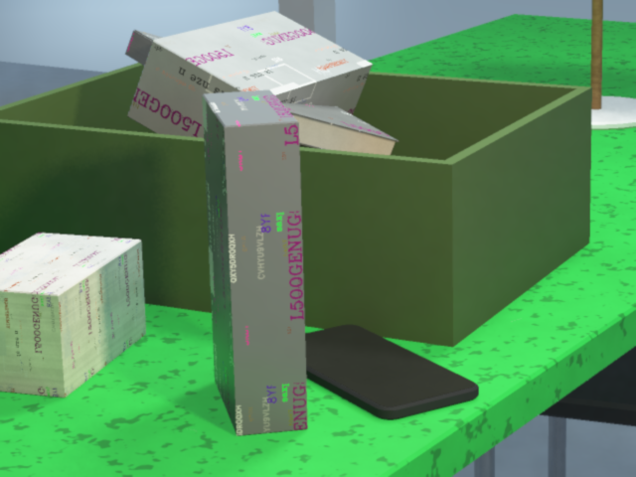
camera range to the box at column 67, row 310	1.1 m
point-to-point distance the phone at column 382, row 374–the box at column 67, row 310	0.2 m
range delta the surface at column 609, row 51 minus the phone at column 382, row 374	1.1 m
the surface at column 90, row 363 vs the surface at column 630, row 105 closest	the surface at column 90, row 363
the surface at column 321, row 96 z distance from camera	1.4 m
